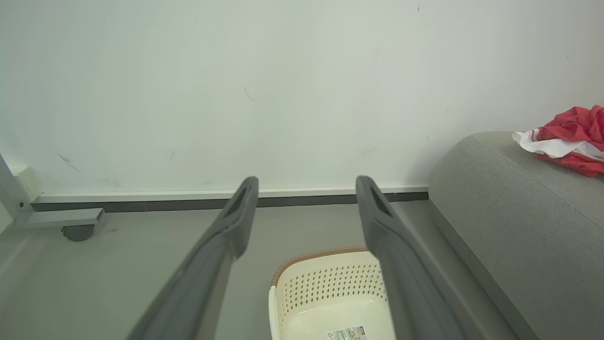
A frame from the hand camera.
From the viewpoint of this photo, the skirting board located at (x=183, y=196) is 0.688m away.
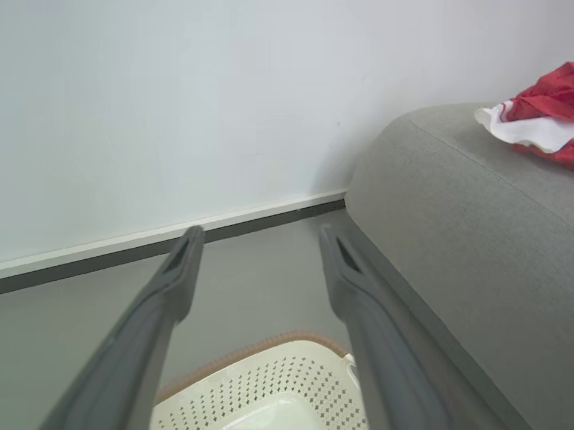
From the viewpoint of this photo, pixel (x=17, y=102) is 0.304m away.
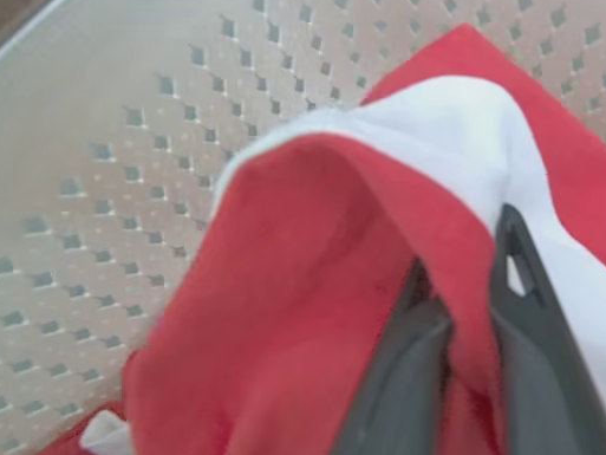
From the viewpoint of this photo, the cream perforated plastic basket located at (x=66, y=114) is 0.158m away.
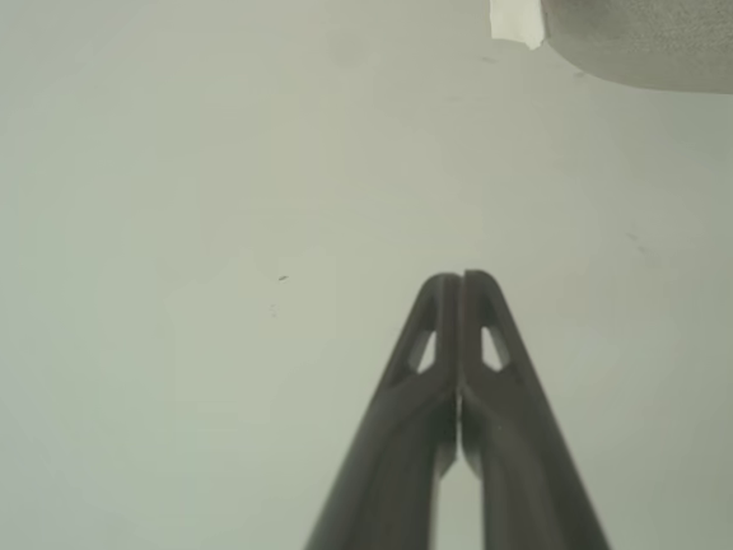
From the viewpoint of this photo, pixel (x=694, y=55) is 0.226m away.
